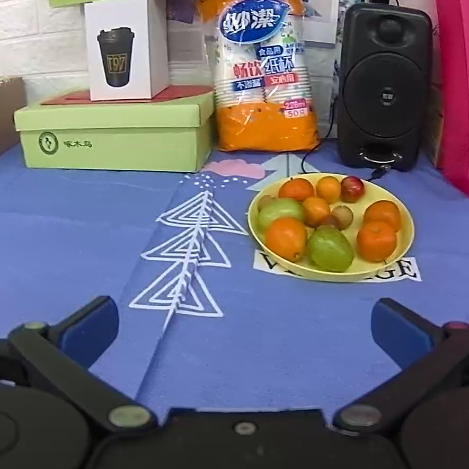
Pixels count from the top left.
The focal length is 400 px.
the yellow plate @ (x=360, y=270) depth estimate: 375 mm
required jaw opening for the orange @ (x=286, y=236): 41 mm
the white box @ (x=127, y=28)/the orange @ (x=286, y=236) closer to camera: The orange
